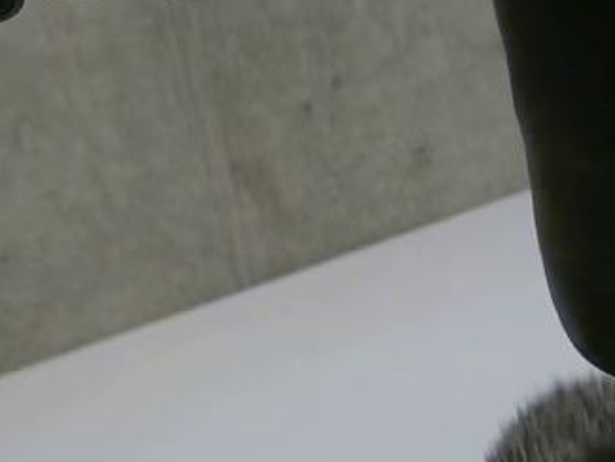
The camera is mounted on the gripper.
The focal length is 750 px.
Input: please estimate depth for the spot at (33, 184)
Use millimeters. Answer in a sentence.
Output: The distance between the lens and the spot at (33, 184) is 611 millimeters.
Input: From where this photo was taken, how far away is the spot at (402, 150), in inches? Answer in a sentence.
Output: The estimated depth of the spot at (402, 150) from the camera is 30.0 inches.
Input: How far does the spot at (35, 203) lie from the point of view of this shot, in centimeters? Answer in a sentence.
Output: In camera coordinates, the spot at (35, 203) has a depth of 61.5 centimeters.
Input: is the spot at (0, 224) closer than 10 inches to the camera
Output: Nope.
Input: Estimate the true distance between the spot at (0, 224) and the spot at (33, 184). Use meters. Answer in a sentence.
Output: From the spot at (0, 224) to the spot at (33, 184) it is 0.043 meters.
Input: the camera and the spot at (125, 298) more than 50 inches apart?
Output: Nope.
